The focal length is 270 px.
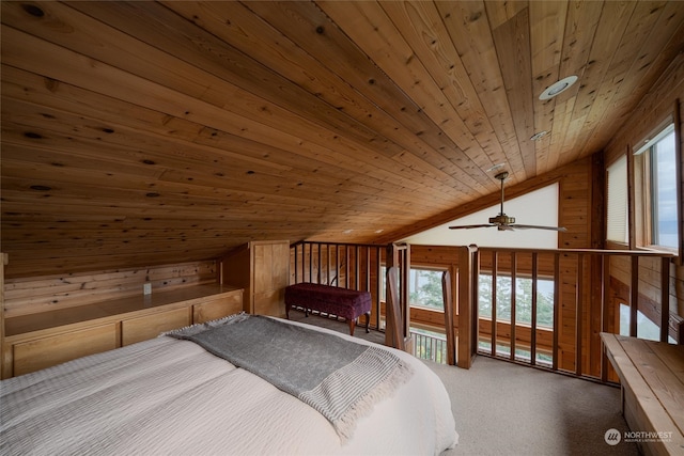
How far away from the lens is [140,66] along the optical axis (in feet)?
3.26

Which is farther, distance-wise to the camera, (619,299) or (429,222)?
(429,222)

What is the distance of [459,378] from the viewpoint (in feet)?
7.29

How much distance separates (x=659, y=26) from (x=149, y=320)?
161 inches

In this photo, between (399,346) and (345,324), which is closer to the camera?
(399,346)

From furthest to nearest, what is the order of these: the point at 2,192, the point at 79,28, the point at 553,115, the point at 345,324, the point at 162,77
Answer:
the point at 345,324, the point at 553,115, the point at 2,192, the point at 162,77, the point at 79,28

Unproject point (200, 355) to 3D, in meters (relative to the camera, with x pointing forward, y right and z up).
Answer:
(1.49, -0.77, -0.69)

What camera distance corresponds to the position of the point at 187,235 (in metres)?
2.65

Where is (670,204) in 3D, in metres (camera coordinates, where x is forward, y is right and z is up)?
(2.25, 2.70, 0.19)

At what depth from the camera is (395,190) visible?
130 inches

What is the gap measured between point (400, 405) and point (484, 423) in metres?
0.96

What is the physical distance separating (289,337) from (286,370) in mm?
375

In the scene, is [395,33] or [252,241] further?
[252,241]

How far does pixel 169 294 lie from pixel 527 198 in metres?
5.72

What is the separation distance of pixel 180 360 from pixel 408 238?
528cm

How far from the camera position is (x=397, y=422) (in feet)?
3.70

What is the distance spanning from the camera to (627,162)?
3.04 m

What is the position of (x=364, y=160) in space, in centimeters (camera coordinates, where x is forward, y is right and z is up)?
(227, 19, 56)

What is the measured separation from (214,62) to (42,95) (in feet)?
2.01

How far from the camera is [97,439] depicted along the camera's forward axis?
884 mm

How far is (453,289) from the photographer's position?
5.23 metres

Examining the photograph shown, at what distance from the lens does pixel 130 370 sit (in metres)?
1.31

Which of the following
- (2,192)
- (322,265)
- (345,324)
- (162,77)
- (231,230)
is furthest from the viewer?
(322,265)
